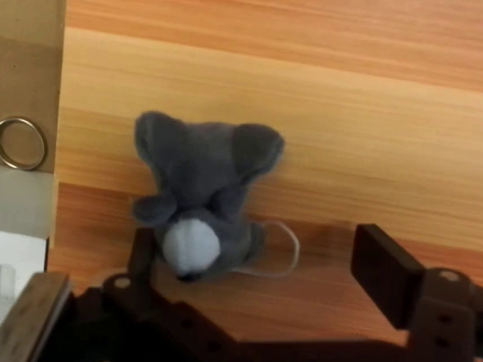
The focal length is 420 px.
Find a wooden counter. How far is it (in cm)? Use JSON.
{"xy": [394, 137], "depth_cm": 15.7}
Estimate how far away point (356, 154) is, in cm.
15.9
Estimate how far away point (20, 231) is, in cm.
18.6
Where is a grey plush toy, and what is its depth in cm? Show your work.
Position in the image: (203, 166)
Edge pixels: (192, 280), (211, 122)
Size in the image = √((211 − 192)² + (280 − 122)²) = 159 px
Real size ≈ 5.7 cm
Distance = focal length × real size ÷ size in the image = 420 × 5.7 ÷ 159 = 15.1 cm
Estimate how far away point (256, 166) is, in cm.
14.3
